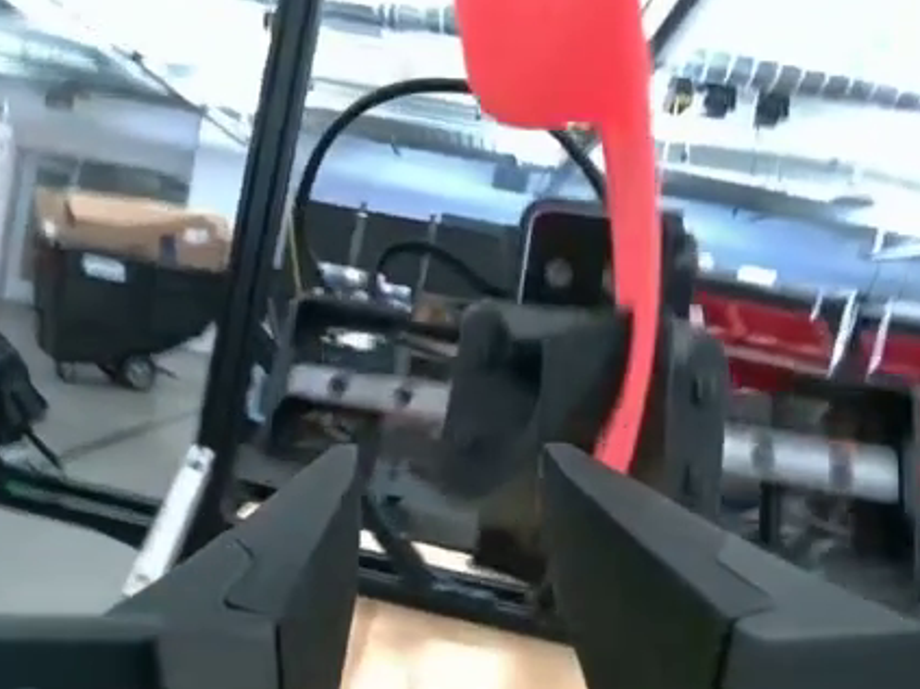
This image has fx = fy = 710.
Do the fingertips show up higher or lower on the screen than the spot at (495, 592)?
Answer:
Higher.
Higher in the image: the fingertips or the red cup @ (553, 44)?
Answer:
The red cup @ (553, 44).
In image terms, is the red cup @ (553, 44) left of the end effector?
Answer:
No.
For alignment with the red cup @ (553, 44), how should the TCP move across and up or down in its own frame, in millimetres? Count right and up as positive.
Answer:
22, 63
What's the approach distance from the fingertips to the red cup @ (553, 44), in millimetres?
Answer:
49
